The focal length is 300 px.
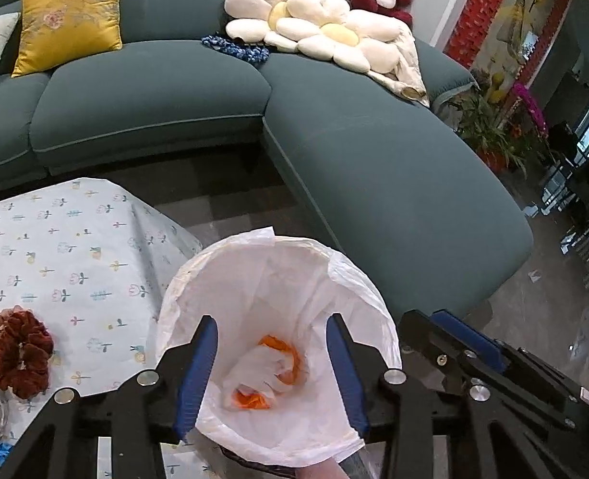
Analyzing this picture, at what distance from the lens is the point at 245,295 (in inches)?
16.58

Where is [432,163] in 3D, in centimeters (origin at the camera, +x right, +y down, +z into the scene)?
(37.6, -20.5, 72.0)

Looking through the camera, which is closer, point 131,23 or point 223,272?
point 223,272

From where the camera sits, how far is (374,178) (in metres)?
0.612

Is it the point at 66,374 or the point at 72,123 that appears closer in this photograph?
the point at 66,374

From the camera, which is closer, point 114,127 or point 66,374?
point 66,374

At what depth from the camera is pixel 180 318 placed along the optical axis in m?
0.261

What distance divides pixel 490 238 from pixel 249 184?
825 mm

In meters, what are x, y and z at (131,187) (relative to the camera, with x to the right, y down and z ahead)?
(-0.563, -0.186, 0.907)

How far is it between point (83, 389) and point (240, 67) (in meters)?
0.910

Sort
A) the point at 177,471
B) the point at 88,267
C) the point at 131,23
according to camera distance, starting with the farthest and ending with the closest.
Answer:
the point at 131,23, the point at 88,267, the point at 177,471

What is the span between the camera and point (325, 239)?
2.140ft

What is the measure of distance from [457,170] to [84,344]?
912mm

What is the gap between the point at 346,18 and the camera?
3.431 feet

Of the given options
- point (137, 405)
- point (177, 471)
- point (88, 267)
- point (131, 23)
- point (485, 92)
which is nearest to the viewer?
point (137, 405)

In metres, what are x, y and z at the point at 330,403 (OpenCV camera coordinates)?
(0.053, 0.220, 0.354)

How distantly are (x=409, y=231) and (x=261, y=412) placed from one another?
0.424 metres

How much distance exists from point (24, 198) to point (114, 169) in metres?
0.700

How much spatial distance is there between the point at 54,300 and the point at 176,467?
8.57 inches

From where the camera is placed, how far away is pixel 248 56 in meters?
0.845

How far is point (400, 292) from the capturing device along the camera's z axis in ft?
1.663

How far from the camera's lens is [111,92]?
1.938 ft

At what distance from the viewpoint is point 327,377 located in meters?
0.393
